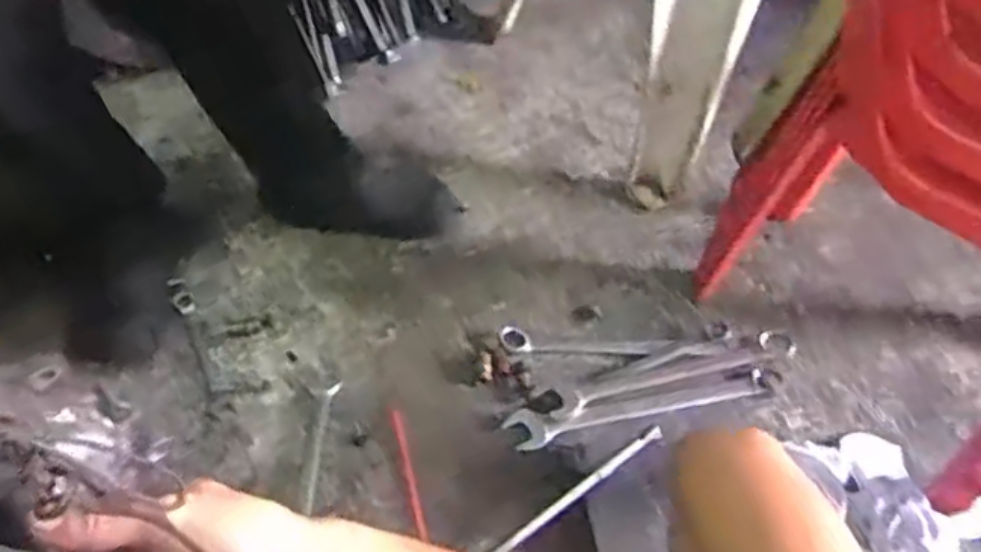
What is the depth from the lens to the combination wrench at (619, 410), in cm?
112.2
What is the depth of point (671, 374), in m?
1.13
